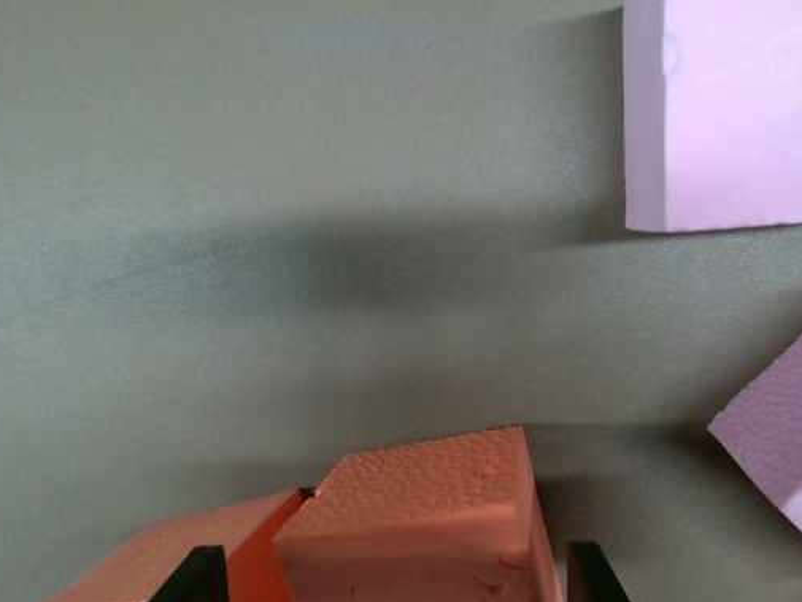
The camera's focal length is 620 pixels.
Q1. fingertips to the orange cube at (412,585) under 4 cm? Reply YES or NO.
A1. YES

